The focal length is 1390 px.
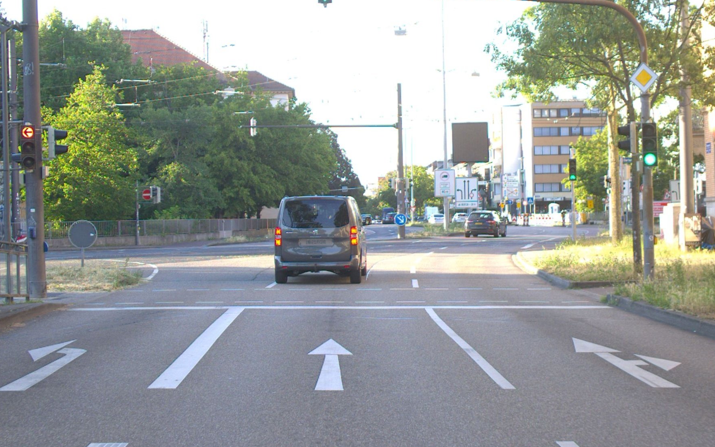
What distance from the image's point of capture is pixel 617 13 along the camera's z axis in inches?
1052

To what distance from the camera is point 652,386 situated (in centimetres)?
1239

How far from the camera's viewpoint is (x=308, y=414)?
10.8 meters

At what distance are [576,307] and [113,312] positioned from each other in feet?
24.5

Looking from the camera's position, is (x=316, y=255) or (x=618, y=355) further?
(x=316, y=255)

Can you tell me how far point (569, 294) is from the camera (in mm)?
26733

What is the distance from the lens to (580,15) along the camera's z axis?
27664 millimetres

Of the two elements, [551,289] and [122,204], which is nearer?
[551,289]

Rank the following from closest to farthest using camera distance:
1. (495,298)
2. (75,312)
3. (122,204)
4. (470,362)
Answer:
(470,362) < (75,312) < (495,298) < (122,204)

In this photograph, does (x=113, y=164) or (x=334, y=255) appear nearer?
(x=334, y=255)

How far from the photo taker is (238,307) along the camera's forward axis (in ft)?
73.7

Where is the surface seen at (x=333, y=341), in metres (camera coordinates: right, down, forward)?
(-0.29, 1.42, 16.82)

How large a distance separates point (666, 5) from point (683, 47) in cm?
189

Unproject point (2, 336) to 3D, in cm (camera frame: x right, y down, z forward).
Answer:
(-447, 141, 1746)

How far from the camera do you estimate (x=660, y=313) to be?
2055 centimetres

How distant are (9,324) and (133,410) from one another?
749 cm

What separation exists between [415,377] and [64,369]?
350cm

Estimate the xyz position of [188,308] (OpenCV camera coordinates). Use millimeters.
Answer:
(-2719, 1359, 22316)

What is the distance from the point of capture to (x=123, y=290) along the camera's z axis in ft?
90.5

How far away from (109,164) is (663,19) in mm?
47678

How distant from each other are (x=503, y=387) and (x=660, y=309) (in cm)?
873

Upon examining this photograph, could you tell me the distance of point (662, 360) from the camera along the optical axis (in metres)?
14.7

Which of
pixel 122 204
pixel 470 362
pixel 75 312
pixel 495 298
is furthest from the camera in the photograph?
pixel 122 204
